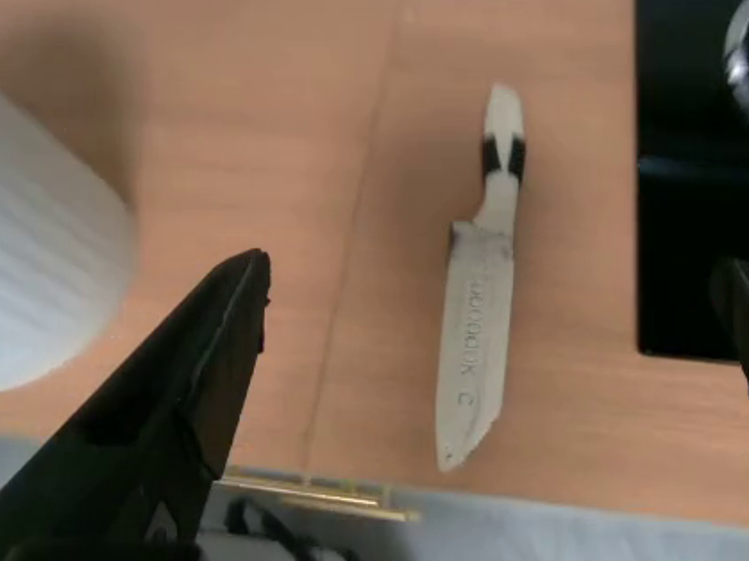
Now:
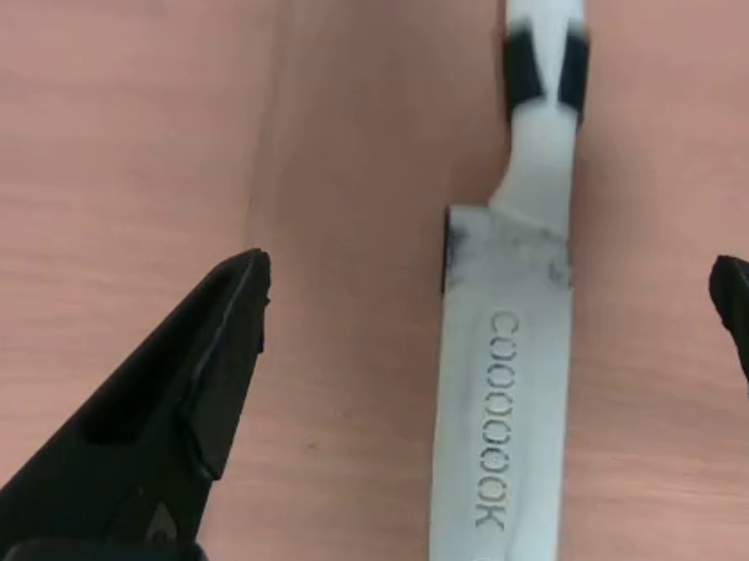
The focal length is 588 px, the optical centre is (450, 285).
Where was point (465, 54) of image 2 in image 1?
[463, 151]
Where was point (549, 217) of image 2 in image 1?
[503, 228]
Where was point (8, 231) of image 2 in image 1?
[221, 239]
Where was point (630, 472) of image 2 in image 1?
[549, 362]
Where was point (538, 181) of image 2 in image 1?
[498, 210]
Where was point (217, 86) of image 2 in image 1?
[330, 169]
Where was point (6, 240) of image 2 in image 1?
[220, 244]
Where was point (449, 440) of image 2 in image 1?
[448, 337]
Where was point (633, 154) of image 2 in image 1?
[555, 200]
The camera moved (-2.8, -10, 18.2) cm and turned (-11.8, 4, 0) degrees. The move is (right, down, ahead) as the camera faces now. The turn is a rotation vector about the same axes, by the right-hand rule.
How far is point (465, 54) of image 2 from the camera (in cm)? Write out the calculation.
In image 1: (463, 151)
Lens distortion: small
Corrected for the turn = (463, 151) rotated by (11.8, -4, 0) degrees = (421, 15)
Parallax in x = 421 - 465 = -44 px
Pixels from centre = 421 - 450 = -29 px
Depth = (focal length · move right - pixels from centre · move ahead) / parallax = (588 · (-2.8) - (-29) · 18.2) / (-44) = (-1646.4 - (-527.8)) / (-44) = -1118.6 / (-44) = 25.4 cm
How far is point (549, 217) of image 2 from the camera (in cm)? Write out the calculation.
In image 1: (503, 228)
Lens distortion: small
Corrected for the turn = (503, 228) rotated by (11.8, -4, 0) degrees = (463, 102)
Parallax in y = 102 - 217 = -115 px
Pixels from centre = 102 - 285 = -183 px
Depth = (focal length · move down - pixels from centre · move ahead) / parallax = (588 · (-10) - (-183) · 18.2) / (-115) = (-5880 - (-3330.6)) / (-115) = -2549.4 / (-115) = 22.2 cm
